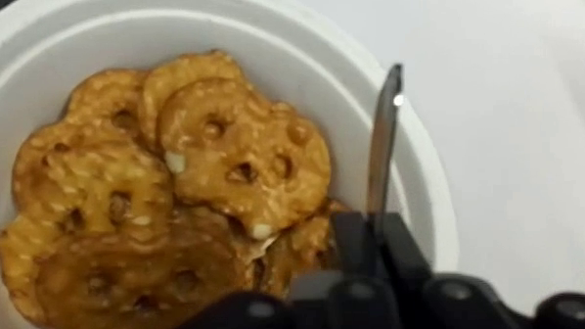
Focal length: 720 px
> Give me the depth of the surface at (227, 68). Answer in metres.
About 0.231 m from the camera.
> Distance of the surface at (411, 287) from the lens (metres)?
Looks like 0.136 m.
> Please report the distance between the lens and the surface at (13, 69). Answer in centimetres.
Looks like 19.8 cm.
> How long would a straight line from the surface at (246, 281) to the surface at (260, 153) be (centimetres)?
~4.0 cm
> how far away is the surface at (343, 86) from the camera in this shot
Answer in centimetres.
Close to 23.6 cm.
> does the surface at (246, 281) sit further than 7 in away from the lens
yep
